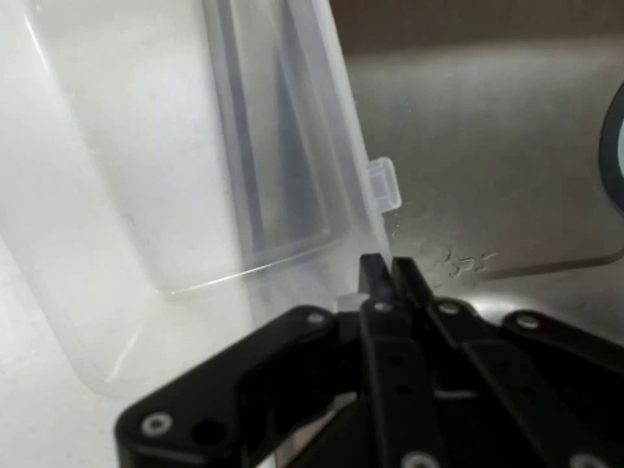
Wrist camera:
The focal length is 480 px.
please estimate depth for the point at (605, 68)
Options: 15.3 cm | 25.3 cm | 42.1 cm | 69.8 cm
42.1 cm
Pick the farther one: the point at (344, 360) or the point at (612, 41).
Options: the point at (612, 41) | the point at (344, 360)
the point at (612, 41)
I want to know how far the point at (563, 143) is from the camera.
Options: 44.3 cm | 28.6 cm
44.3 cm
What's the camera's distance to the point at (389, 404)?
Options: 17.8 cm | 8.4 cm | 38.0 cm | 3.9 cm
8.4 cm
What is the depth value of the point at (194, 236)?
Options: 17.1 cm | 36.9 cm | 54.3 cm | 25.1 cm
25.1 cm
